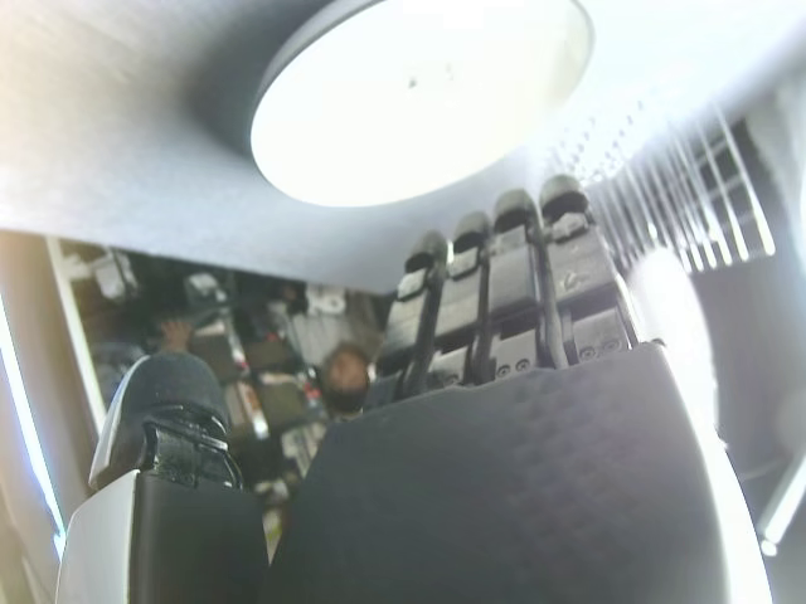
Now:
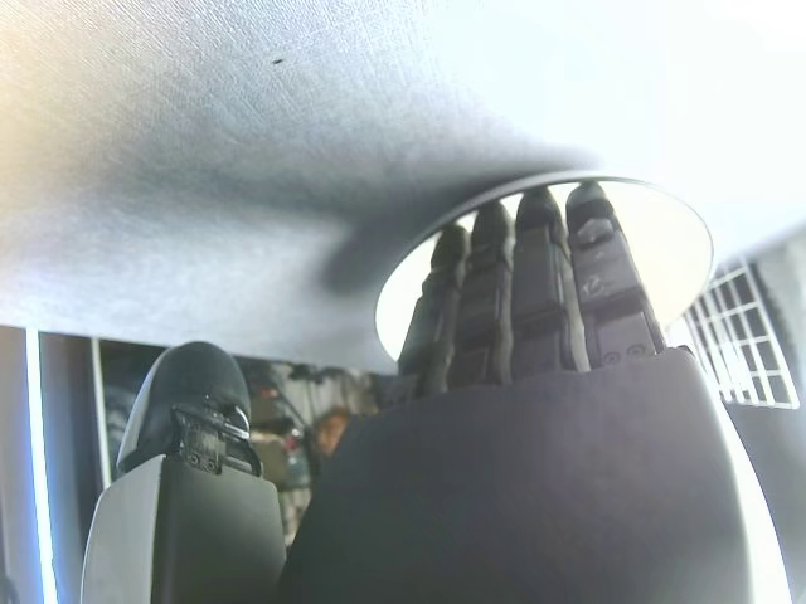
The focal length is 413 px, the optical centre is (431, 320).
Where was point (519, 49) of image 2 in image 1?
out of view
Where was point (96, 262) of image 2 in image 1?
out of view
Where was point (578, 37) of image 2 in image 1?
out of view
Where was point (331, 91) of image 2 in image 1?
out of view
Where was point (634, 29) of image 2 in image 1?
out of view
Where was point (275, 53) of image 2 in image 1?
out of view
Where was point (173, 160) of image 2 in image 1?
out of view
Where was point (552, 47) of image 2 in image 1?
out of view
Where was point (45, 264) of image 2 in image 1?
out of view
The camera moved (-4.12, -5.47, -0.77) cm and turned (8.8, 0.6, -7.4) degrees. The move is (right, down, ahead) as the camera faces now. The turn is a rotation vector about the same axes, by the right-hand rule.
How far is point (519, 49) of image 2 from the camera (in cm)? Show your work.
Match in image 1: out of view, so can't triangulate
Depth ≈ 11.4 cm
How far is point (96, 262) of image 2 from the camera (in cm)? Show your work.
Match in image 1: out of view, so can't triangulate
Depth ≈ 16.5 cm
